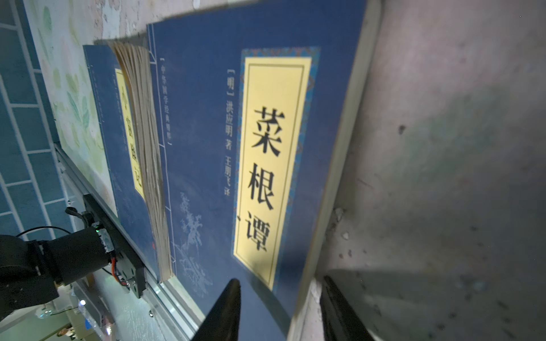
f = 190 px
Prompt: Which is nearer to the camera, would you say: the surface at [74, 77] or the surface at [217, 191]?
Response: the surface at [217, 191]

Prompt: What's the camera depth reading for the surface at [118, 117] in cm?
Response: 16.3 cm

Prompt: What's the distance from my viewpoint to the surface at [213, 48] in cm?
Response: 8.7 cm

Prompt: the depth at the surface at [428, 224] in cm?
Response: 6.5 cm

